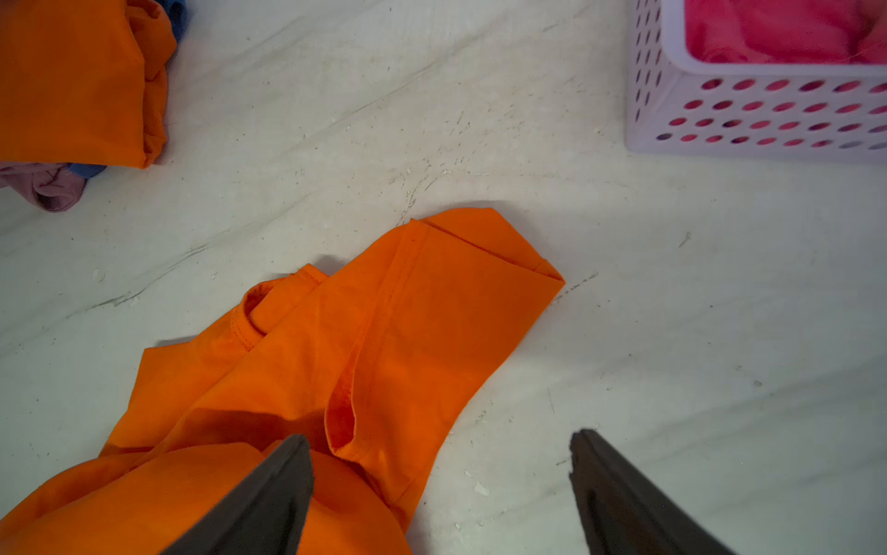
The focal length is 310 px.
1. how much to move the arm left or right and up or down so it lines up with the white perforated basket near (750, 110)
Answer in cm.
Approximately 17.3 cm right and 8.5 cm up.
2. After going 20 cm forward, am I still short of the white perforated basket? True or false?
false
